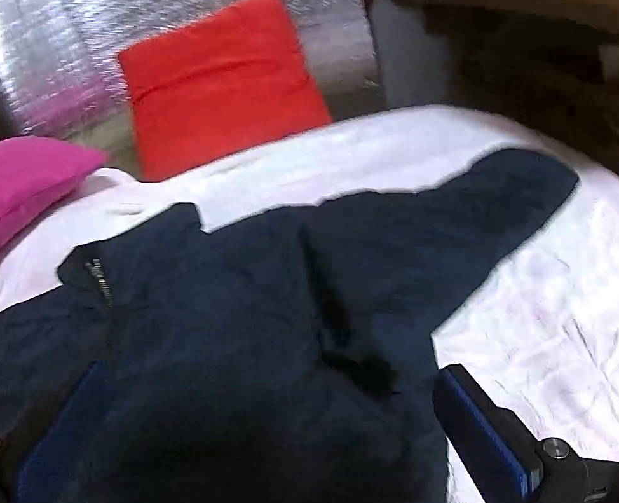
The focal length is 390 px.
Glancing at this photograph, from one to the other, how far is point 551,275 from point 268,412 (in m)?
0.249

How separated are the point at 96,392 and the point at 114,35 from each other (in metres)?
0.927

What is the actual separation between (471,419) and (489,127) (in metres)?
0.541

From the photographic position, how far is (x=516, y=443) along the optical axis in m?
0.072

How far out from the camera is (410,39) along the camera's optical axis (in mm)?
867

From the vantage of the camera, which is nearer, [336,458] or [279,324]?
[336,458]

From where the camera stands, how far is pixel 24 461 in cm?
5.5

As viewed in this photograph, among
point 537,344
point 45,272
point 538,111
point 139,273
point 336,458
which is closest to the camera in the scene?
point 336,458

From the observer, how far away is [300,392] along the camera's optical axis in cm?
23.4

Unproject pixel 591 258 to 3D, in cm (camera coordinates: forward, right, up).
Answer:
(28.2, 25.4, -0.7)

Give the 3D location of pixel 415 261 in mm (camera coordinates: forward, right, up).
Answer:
(239, 66, -6)

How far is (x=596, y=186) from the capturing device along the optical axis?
368 millimetres

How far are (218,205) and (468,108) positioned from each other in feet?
2.611

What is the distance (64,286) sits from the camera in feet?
1.271

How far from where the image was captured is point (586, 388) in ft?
0.655

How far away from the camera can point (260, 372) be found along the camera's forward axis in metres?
0.254

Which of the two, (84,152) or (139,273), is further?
(84,152)

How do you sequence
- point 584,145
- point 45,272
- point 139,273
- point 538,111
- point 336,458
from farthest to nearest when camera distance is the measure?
point 538,111 > point 584,145 > point 45,272 > point 139,273 > point 336,458

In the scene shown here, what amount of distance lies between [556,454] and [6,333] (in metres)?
0.490

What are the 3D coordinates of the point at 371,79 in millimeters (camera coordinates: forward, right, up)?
(919, 166, 436)

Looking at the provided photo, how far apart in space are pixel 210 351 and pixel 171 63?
69.7cm

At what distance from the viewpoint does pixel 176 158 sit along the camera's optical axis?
68.4cm

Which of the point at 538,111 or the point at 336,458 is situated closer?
the point at 336,458
